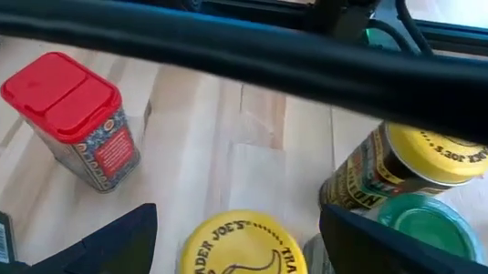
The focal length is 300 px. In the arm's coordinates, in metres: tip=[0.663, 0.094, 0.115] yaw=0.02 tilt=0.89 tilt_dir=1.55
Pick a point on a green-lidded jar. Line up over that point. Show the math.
Green-lidded jar: pixel (412, 213)
Where the gripper would land: (239, 216)
Offset right in the picture ≈ 0.074 m
Offset up in the picture ≈ 0.006 m
Picture right, in the arm's axes = (cos(yaw), sin(yaw)) = (cos(0.02), sin(0.02)) = (1.000, 0.020)
Picture up, in the arm's axes = (-sin(yaw), cos(yaw)) = (-0.020, 1.000)
Move = offset right * picture right + offset up * picture up = 0.074 * (1.000, 0.020) + 0.006 * (-0.020, 1.000) = (0.074, 0.007) m
New position = tip + move = (0.663, 0.094) + (0.074, 0.007) = (0.737, 0.101) m
Length of the move = sqrt(0.074^2 + 0.007^2) = 0.074 m
Lined up before the move (within 0.02 m)? 0.074 >= 0.02, so no
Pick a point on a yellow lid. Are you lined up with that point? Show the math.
Yellow lid: pixel (242, 265)
Where the gripper would land: (239, 216)
Offset right in the picture ≈ 0.001 m
Offset up in the picture ≈ -0.018 m
Picture right, in the arm's axes = (cos(yaw), sin(yaw)) = (cos(0.02), sin(0.02)) = (1.000, 0.020)
Picture up, in the arm's axes = (-sin(yaw), cos(yaw)) = (-0.020, 1.000)
Move = offset right * picture right + offset up * picture up = 0.001 * (1.000, 0.020) + (-0.018) * (-0.020, 1.000) = (0.001, -0.018) m
New position = tip + move = (0.663, 0.094) + (0.001, -0.018) = (0.664, 0.076) m
Length of the move = sqrt(0.001^2 + (-0.018)^2) = 0.018 m
Lined up (within 0.02 m)? 0.018 < 0.02, so yes
